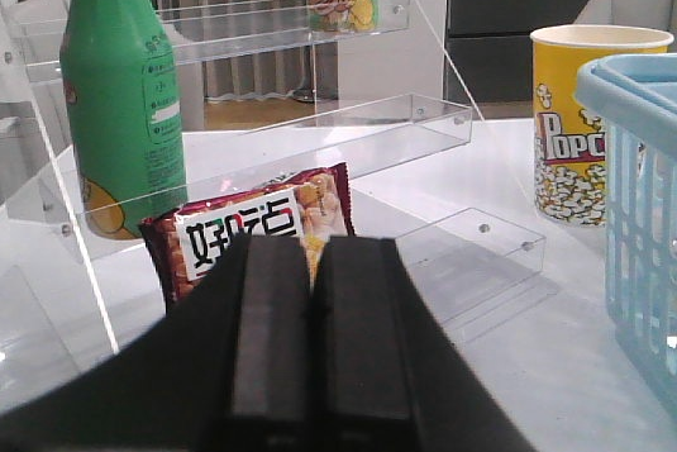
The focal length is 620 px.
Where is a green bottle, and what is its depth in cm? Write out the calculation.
Location: (118, 66)
Opposite edges: (61, 67), (171, 51)
Apparent size = √((171 − 61)² + (67 − 51)²) = 111 px
Actual size ≈ 6.2 cm
Depth = focal length × actual size / apparent size = 620 × 6.2 / 111 = 34.6 cm
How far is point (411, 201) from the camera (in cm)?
67.1
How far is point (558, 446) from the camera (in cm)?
34.5
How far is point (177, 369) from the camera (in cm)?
7.2
